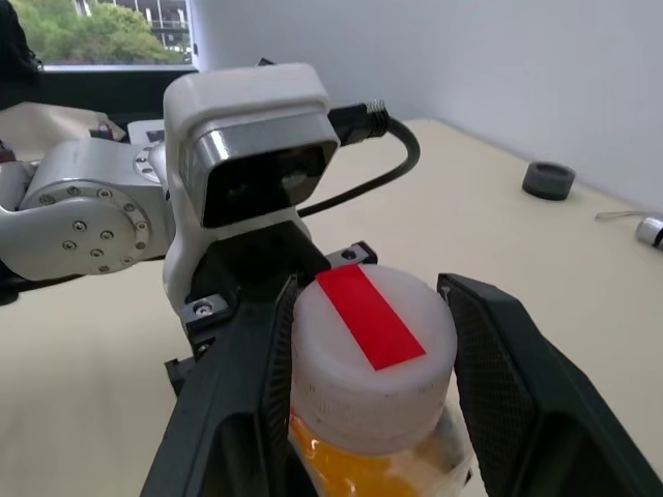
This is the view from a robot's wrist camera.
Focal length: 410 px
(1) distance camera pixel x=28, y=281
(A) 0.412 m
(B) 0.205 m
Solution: (B)
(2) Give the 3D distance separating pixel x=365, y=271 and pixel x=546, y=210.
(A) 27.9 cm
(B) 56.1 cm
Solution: (B)
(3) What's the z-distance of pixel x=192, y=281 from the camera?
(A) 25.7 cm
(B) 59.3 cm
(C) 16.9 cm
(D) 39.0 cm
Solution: (C)
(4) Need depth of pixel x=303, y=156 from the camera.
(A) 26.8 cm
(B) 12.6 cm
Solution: (B)
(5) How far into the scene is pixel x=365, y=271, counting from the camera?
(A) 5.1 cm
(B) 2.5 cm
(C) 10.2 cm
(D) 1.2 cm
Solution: (C)
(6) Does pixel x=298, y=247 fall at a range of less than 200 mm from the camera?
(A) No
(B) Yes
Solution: (B)
